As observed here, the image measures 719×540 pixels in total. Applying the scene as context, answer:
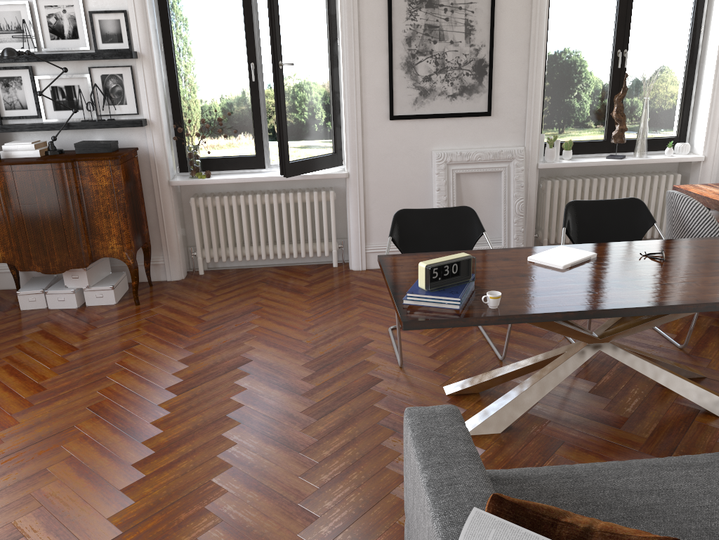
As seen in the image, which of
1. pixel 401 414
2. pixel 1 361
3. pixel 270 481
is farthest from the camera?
pixel 1 361

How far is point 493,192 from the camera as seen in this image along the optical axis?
18.5 feet

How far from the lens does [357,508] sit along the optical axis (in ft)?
8.75

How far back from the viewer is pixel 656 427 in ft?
10.4

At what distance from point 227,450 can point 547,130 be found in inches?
167

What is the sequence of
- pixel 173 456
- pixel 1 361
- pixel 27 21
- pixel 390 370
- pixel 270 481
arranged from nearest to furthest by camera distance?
pixel 270 481
pixel 173 456
pixel 390 370
pixel 1 361
pixel 27 21

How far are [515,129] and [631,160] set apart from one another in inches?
44.0

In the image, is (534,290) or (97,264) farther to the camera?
(97,264)

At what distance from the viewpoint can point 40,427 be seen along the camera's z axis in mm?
3364

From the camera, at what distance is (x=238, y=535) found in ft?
8.32

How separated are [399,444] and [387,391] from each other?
541mm

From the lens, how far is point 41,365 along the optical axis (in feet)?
13.4

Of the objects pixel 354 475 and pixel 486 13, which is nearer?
pixel 354 475

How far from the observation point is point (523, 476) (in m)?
2.23

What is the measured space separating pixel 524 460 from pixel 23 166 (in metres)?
4.02

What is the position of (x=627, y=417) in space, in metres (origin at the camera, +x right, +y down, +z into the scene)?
(1.41, 0.70, 3.27)

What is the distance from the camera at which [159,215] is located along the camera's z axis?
17.9 feet

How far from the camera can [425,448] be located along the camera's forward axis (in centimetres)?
195

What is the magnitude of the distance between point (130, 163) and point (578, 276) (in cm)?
362

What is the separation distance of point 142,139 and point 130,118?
0.61 feet

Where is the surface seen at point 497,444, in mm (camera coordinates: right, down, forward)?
(681, 795, 3075)

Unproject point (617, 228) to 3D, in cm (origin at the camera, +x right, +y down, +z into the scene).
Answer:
(177, -37, 426)

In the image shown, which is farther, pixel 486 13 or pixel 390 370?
pixel 486 13
